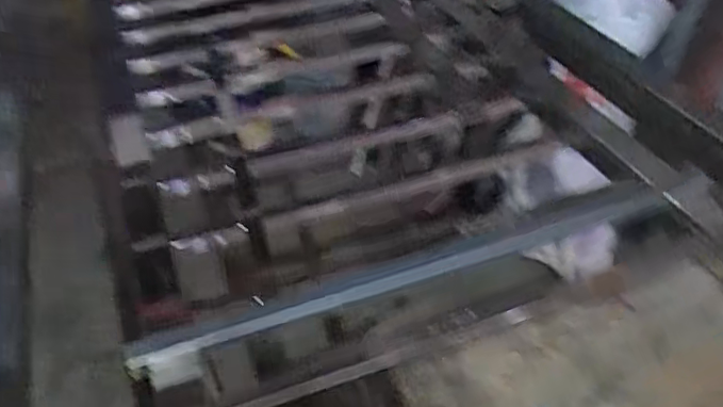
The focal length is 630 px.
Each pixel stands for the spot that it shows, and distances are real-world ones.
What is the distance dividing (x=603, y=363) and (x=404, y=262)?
242 millimetres

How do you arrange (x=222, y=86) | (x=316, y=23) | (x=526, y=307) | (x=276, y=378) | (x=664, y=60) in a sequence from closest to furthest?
(x=276, y=378)
(x=526, y=307)
(x=316, y=23)
(x=222, y=86)
(x=664, y=60)

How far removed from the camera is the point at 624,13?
1729 mm

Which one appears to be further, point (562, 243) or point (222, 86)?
point (222, 86)

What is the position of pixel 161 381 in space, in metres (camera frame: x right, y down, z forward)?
(-0.205, 0.183, 0.641)

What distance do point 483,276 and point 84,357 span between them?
3.800ft

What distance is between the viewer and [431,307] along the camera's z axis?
0.701 m

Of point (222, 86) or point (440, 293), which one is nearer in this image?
point (440, 293)

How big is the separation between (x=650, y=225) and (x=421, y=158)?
421 millimetres

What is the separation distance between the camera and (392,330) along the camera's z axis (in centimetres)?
68.0

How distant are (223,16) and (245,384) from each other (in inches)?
36.69

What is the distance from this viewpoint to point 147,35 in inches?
56.57

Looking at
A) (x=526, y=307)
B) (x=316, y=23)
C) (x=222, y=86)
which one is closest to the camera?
(x=526, y=307)

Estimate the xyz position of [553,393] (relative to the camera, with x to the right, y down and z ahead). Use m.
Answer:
(0.202, 0.201, 0.669)

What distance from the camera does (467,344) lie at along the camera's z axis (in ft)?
2.289

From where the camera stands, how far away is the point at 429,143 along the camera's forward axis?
3.566ft

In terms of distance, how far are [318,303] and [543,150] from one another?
20.91 inches

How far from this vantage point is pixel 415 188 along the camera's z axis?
0.970m

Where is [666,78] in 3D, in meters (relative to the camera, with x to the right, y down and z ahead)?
(0.880, -0.362, 1.832)

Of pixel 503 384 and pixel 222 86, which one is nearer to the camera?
pixel 503 384

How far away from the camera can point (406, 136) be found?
107.4cm

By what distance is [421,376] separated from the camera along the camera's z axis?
2.209ft

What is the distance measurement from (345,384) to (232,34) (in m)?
0.863
